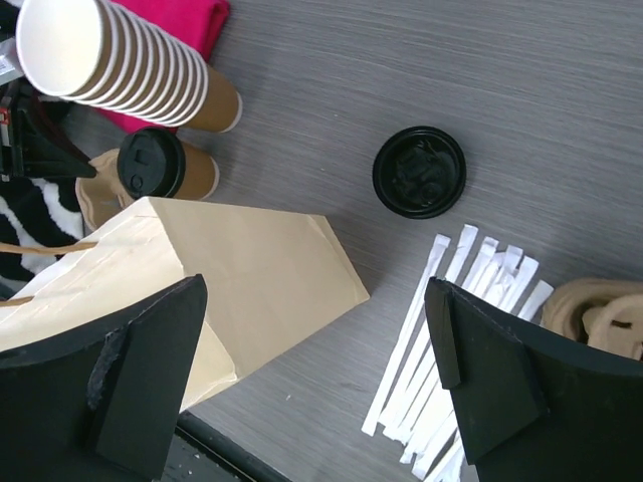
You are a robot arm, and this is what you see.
Depth reading at pixel x=80, y=78? Use centimeters. Number only. -> 29.9
Between pixel x=555, y=195 and pixel x=339, y=151, what's closest to the camera? -> pixel x=555, y=195
Estimate the true distance between pixel x=244, y=215 and pixel x=80, y=78. Use centimeters. Number only. -> 16.6
